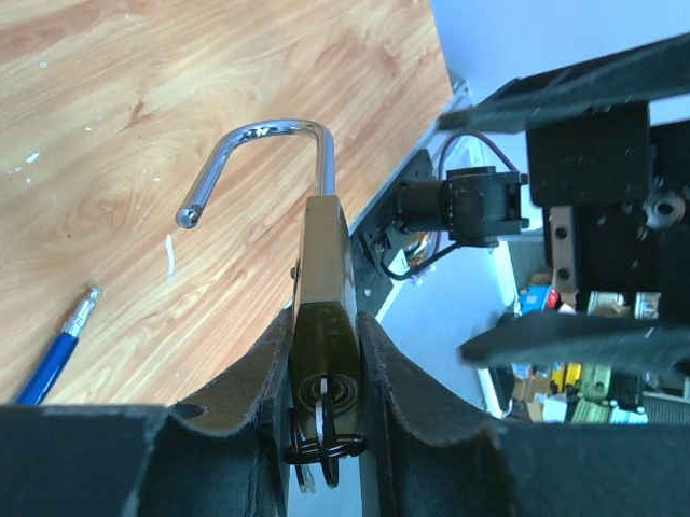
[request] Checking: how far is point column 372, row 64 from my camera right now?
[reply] 54.3 cm.
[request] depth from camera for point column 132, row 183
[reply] 30.7 cm.
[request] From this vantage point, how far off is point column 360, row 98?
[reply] 52.5 cm.
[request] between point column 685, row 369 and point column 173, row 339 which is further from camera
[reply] Point column 173, row 339.
